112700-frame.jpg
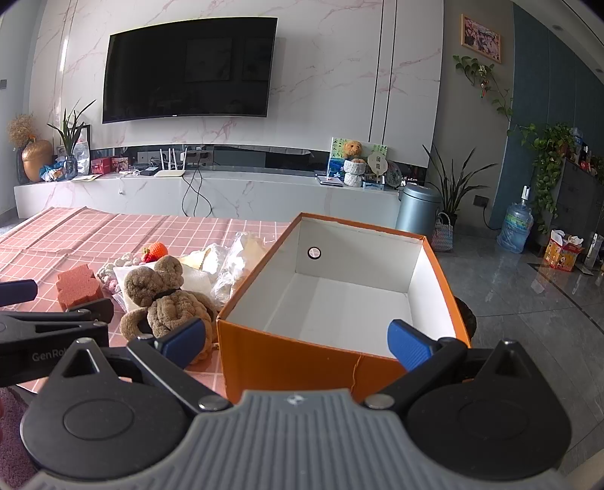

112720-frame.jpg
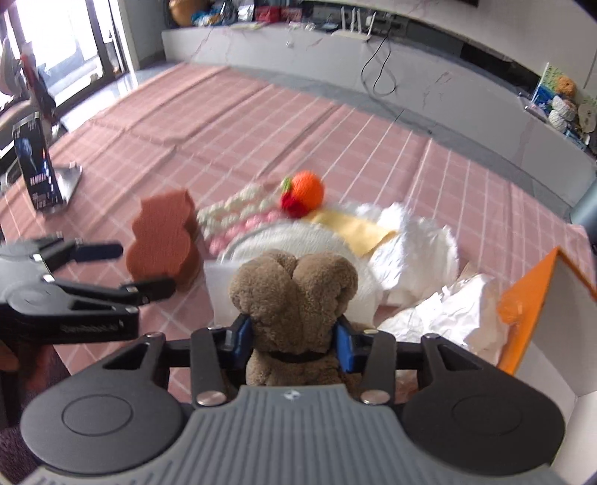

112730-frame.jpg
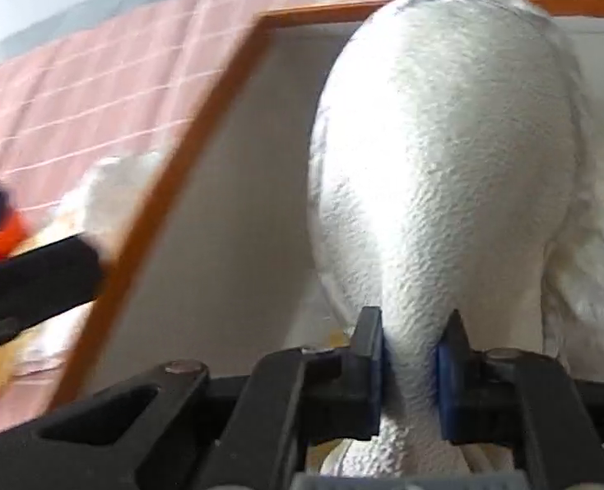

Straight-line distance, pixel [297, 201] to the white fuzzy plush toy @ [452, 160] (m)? 0.16
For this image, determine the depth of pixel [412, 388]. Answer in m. 0.12
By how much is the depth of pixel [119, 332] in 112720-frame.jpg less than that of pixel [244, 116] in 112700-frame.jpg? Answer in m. 1.49
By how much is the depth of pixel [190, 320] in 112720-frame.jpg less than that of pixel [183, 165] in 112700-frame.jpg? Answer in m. 1.49
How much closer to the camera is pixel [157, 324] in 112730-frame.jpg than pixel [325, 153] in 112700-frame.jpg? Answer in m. 1.65
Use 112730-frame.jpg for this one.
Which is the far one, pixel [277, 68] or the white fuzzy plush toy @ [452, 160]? pixel [277, 68]
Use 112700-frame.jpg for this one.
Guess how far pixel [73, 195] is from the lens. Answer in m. 1.58
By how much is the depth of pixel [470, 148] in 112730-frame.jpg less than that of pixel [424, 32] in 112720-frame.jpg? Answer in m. 0.94
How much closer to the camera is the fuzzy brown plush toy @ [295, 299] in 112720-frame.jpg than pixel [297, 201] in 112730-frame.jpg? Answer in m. 0.14
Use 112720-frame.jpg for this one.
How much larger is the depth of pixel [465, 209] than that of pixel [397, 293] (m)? 0.10
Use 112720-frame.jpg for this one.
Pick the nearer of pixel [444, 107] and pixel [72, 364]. pixel [72, 364]
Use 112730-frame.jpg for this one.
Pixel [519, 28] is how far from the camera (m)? 0.13
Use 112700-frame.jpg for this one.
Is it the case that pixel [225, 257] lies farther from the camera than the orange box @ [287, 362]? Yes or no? Yes
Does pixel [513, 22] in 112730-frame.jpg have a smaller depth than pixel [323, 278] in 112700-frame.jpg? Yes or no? Yes
